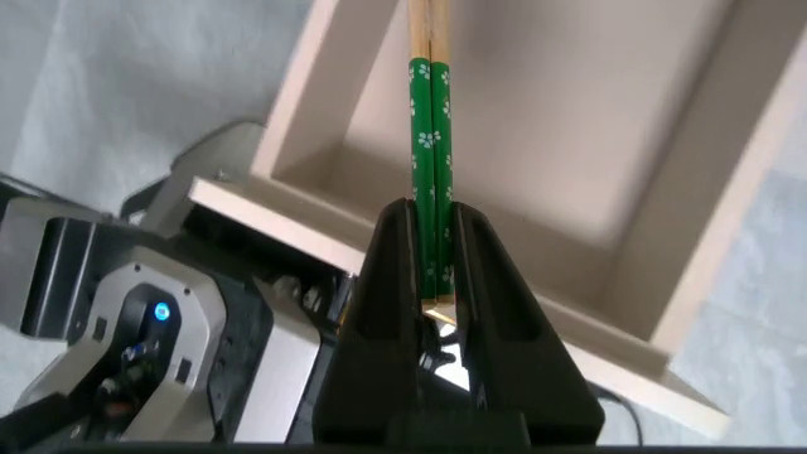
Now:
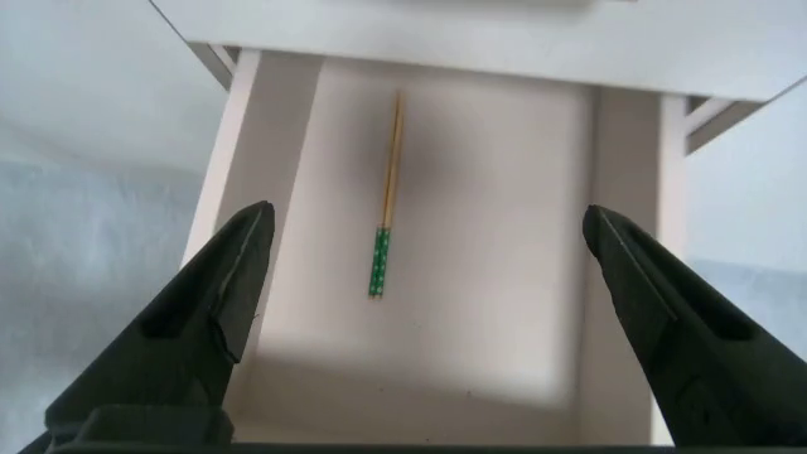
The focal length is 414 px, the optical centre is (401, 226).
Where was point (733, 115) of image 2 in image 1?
out of view
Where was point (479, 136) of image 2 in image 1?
out of view
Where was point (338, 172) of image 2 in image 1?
out of view
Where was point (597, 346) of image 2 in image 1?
[657, 198]
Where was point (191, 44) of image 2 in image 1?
out of view
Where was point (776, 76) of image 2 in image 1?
out of view
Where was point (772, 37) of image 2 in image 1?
out of view
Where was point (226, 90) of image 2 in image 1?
out of view
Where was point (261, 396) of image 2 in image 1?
[342, 178]
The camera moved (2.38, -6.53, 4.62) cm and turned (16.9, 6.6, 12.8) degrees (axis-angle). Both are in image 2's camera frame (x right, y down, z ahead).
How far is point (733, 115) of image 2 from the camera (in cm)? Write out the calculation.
Match in image 1: out of view, so can't triangulate
Estimated depth ≈ 31.4 cm
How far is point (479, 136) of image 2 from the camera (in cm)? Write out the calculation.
Match in image 1: out of view, so can't triangulate
Estimated depth ≈ 47.9 cm
